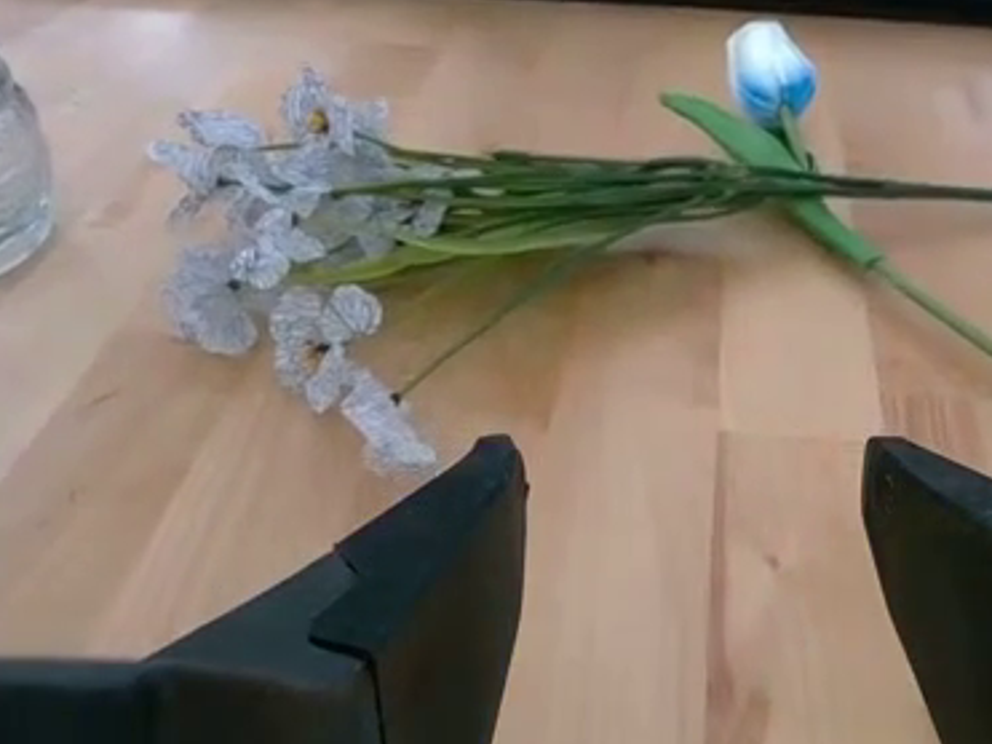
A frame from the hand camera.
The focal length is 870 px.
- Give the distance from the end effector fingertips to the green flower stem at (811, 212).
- 22.1 centimetres.
